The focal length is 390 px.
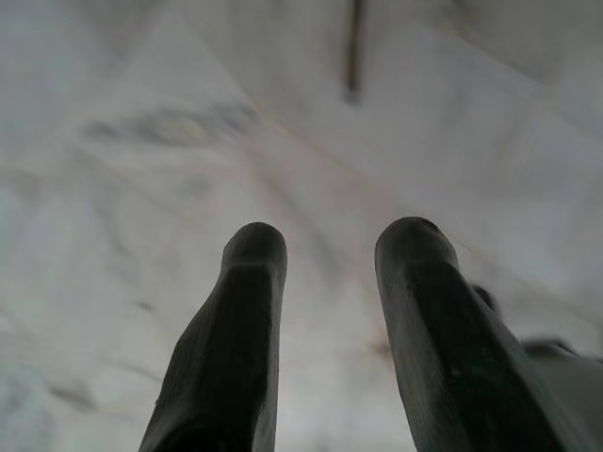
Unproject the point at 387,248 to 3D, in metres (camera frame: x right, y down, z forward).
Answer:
(0.021, 0.005, 0.095)

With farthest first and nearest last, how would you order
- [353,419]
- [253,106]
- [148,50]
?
[148,50]
[253,106]
[353,419]

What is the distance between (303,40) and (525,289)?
0.605 metres

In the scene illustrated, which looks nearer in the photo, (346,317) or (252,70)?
(346,317)

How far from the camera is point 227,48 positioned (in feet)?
2.594

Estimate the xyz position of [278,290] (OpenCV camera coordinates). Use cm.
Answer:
(-0.6, 1.4, 8.3)

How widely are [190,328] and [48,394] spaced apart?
0.920 meters

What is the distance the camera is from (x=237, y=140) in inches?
28.78

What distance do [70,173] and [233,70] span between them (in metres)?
0.411

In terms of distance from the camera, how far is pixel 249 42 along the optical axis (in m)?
0.786

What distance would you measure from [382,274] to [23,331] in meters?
0.950

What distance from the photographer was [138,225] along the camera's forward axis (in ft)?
2.504

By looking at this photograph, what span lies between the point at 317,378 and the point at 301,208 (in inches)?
11.02

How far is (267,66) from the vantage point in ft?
2.513

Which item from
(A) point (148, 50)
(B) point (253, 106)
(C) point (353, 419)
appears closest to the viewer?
(C) point (353, 419)

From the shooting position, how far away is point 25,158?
0.846 meters

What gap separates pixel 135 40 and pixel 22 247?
1.666 ft

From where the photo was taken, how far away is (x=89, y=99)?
83.0 centimetres

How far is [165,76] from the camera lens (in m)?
0.803

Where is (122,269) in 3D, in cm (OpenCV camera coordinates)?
(-36.2, 8.7, 76.2)

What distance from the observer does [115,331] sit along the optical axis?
75.4 centimetres

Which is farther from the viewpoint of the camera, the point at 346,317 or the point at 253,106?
the point at 253,106

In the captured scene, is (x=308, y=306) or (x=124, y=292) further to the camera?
(x=124, y=292)
